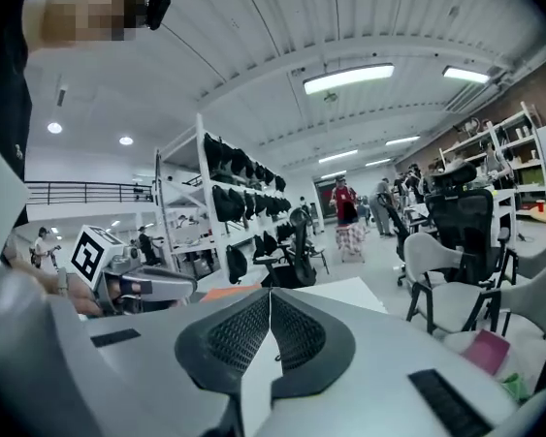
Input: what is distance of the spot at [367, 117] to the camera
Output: The spot at [367, 117] sits about 250.2 centimetres away.
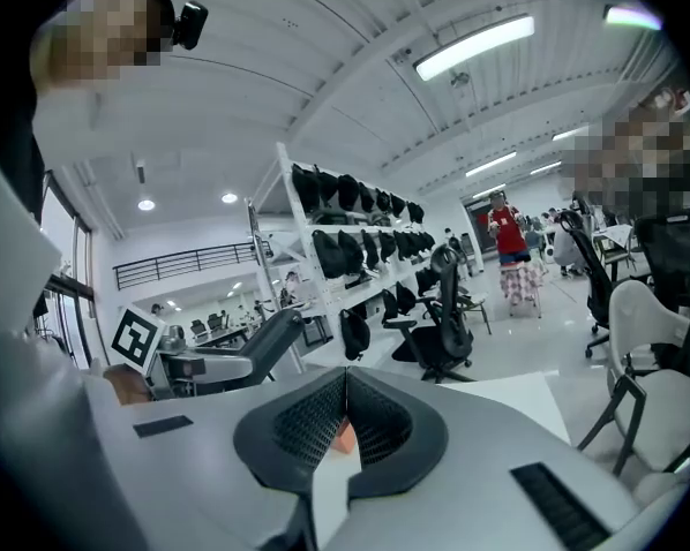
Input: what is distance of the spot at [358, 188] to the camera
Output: The spot at [358, 188] sits about 109.3 centimetres away.
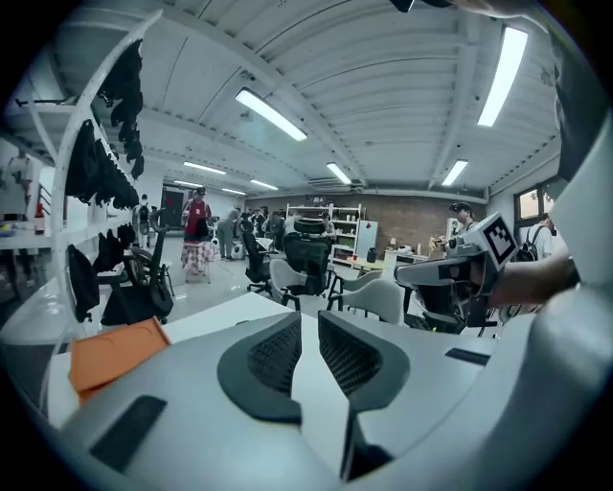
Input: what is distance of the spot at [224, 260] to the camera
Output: The spot at [224, 260] sits about 348.3 centimetres away.
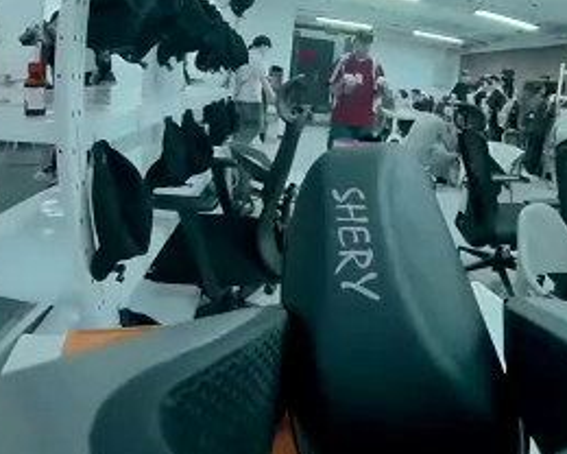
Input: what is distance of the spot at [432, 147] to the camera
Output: The spot at [432, 147] sits about 352.9 centimetres away.
